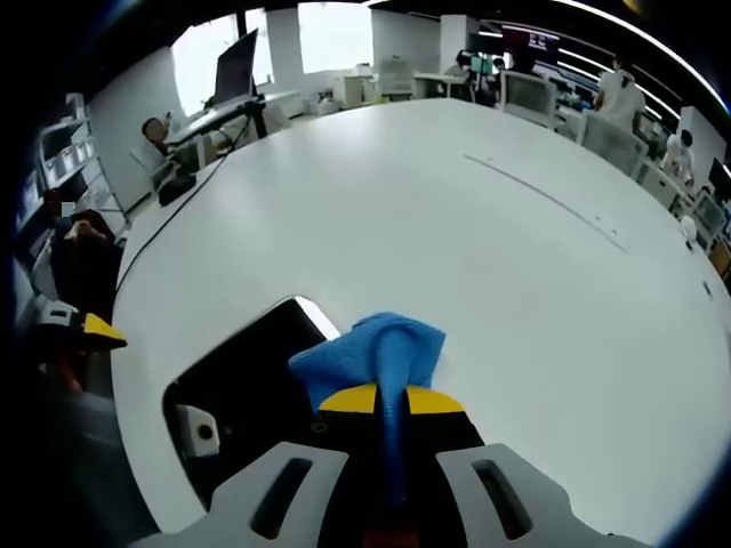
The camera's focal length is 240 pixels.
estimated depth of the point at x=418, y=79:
247.2 cm.
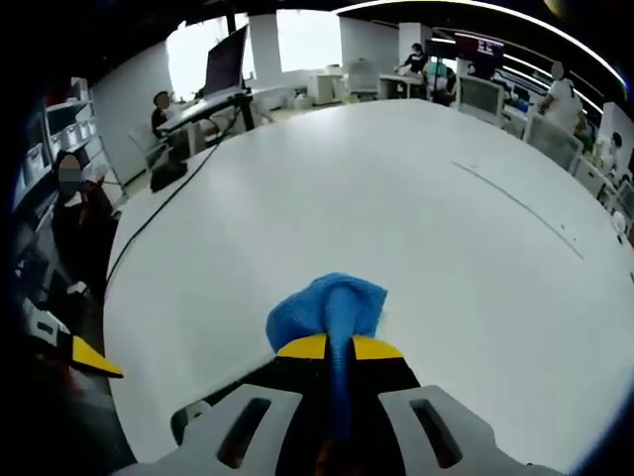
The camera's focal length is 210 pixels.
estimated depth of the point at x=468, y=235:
18.6 cm.
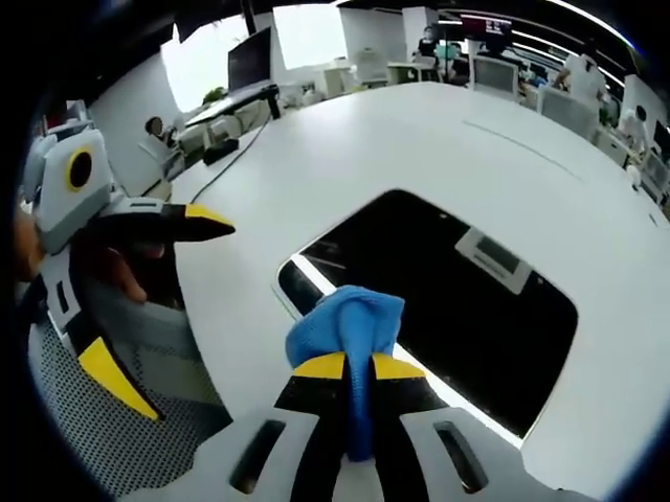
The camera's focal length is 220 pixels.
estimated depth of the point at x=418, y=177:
24.7 cm.
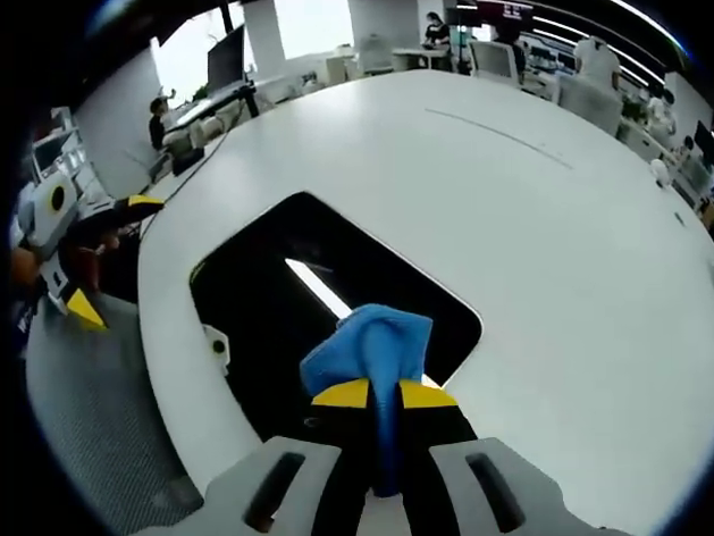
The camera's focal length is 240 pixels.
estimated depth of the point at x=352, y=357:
11.6 cm.
